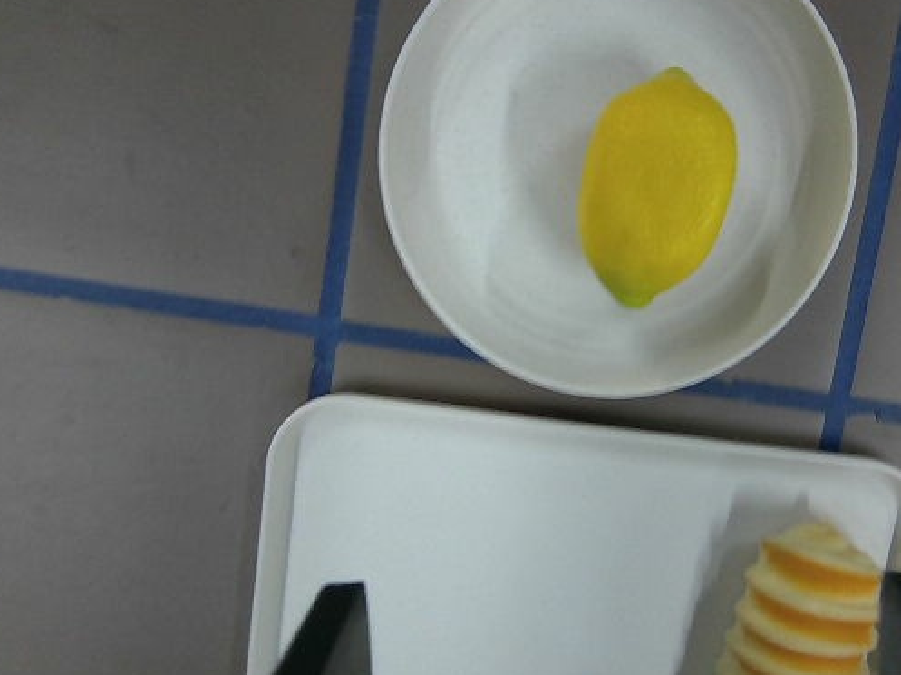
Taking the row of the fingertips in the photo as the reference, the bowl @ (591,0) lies above it.
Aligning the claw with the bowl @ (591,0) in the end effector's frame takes 0.1 cm right and 16.1 cm up.
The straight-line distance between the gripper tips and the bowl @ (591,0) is 26.8 cm.
